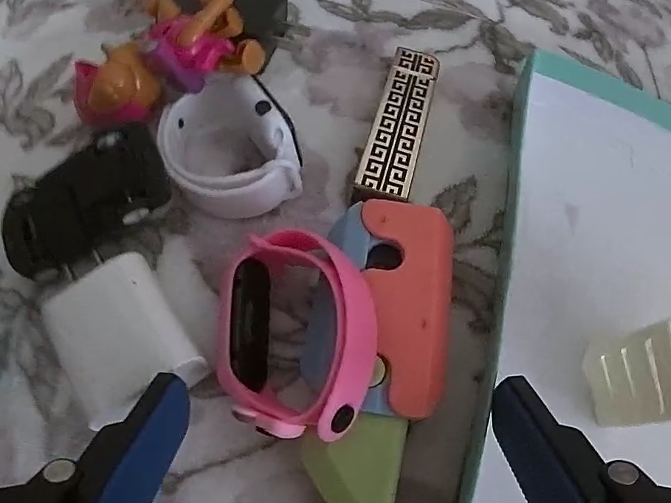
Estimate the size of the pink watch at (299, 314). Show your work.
Physical span ≈ 6.0 cm
Edges: (291, 437), (305, 231)
Span in pixels = √((305 − 291)² + (437 − 231)²) = 206 px
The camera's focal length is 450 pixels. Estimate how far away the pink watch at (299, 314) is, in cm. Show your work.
Depth = focal length × physical span ÷ span in pixels = 450 × 6.0 ÷ 206 = 13.1 cm
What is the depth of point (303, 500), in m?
0.13
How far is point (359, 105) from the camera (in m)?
0.19
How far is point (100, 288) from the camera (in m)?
0.13
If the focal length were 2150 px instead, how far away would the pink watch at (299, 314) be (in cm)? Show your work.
Depth = focal length × physical span ÷ span in pixels = 2150 × 6.0 ÷ 206 = 62.6 cm
